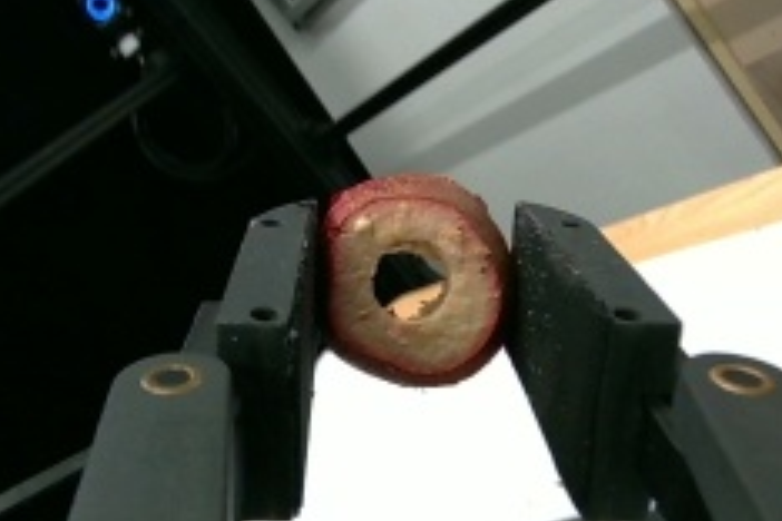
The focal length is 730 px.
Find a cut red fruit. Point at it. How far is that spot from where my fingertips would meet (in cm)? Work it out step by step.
Where the fingertips would meet: pixel (416, 268), depth ≈ 11.2 cm
Cut red fruit: pixel (422, 338), depth ≈ 10.5 cm
Ahead = object depth − fingertip depth = 10.5 − 11.2 = -0.7 cm
Right of the fingertips ≈ 0.0 cm
Down from the fingertips ≈ 1.0 cm
Total distance = √(ahead² + right² + down²) = √((-0.7)² + 0.0² + 1.0²) = 1.2 cm
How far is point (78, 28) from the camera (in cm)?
153.9
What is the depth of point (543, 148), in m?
1.73
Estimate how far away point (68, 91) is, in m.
1.49
